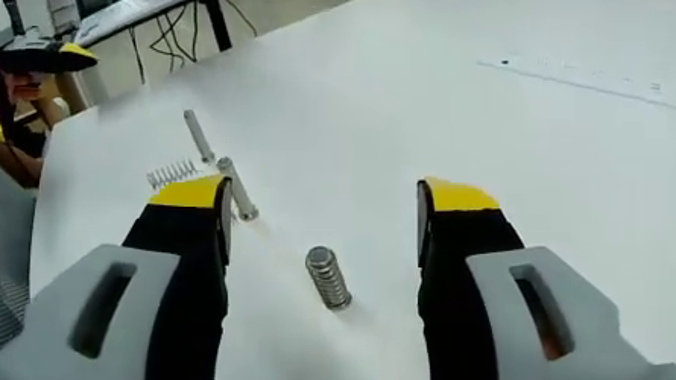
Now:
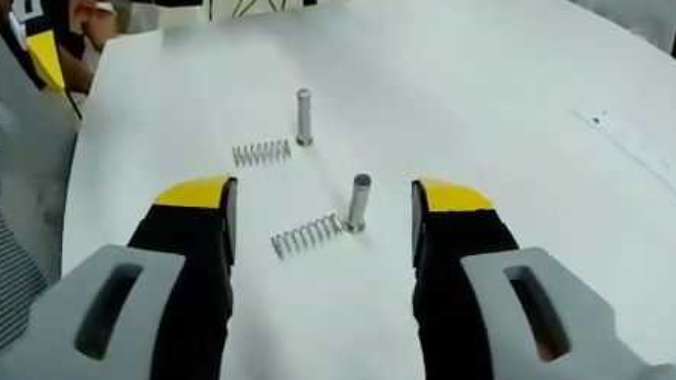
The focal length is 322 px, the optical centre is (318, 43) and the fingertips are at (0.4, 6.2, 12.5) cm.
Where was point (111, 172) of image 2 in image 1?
[67, 230]
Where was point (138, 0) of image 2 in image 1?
[55, 72]
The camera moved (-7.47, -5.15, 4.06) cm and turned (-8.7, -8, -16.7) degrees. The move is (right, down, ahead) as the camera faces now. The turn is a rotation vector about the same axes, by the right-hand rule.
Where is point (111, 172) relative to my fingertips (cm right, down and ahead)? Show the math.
Match in image 1: (67, 230)
Lens distortion: too large to triangulate
Depth by eye ≈ 23.6 cm
Right of the camera ≈ -19.1 cm
Down from the camera ≈ 11.9 cm
From the fingertips = (right, down, depth) - fingertips = (-19.1, 11.9, 23.6) - (0.4, 6.2, 12.5) = (-19.5, 5.7, 11.1) cm
Between the fingers? no
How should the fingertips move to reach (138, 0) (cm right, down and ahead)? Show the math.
Match in image 1: (55, 72)
Lens distortion: too large to triangulate
Depth by eye ≈ 24.4 cm
Right of the camera ≈ -15.3 cm
Down from the camera ≈ -3.7 cm
From the fingertips = (right, down, depth) - fingertips = (-15.3, -3.7, 24.4) - (0.4, 6.2, 12.5) = (-15.7, -9.9, 11.9) cm
Between the fingers? no
